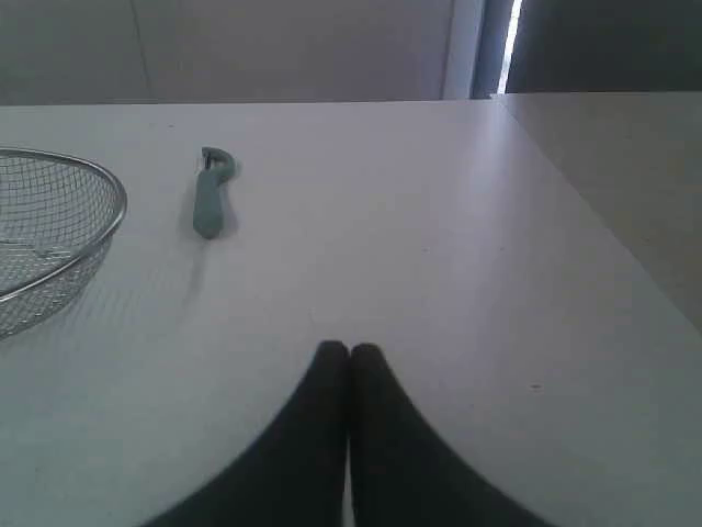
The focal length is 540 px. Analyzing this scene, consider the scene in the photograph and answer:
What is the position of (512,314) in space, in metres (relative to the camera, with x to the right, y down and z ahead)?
(0.113, 0.052, 0.375)

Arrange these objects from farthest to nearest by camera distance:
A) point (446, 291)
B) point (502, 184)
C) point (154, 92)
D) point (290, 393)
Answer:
point (154, 92)
point (502, 184)
point (446, 291)
point (290, 393)

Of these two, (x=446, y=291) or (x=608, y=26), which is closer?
(x=446, y=291)

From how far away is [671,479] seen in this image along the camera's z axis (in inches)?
10.70

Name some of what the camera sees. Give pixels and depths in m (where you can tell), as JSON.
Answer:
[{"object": "peeler", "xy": [210, 194], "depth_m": 0.489}, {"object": "basket", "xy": [104, 214]}]

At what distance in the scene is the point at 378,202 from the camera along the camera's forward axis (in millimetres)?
503

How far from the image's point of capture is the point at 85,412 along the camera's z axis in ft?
1.013

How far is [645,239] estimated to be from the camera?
45.0 cm

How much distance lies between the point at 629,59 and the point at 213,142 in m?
0.727

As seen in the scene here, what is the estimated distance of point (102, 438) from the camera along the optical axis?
29.4 centimetres

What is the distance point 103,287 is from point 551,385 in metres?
0.314

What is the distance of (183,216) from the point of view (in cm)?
48.3

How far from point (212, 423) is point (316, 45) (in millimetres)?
853

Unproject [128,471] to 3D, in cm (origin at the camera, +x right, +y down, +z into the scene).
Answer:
(-11.2, 11.8, 27.8)

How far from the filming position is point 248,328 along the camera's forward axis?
36.5 centimetres

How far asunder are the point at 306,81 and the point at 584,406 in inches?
34.21

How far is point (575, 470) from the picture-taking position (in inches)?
10.91

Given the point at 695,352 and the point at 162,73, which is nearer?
the point at 695,352
